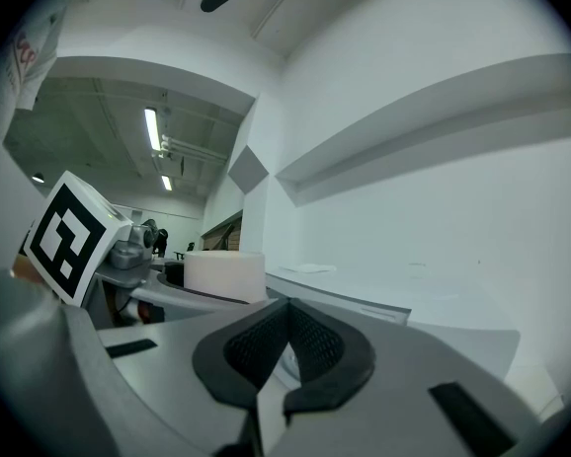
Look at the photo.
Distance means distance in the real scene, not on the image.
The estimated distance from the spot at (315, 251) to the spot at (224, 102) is 1.285 metres.
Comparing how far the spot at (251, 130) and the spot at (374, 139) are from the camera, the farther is the spot at (251, 130).
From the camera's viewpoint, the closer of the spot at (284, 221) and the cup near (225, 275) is the cup near (225, 275).
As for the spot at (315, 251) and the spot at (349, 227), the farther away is the spot at (315, 251).
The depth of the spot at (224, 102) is 0.922 metres.
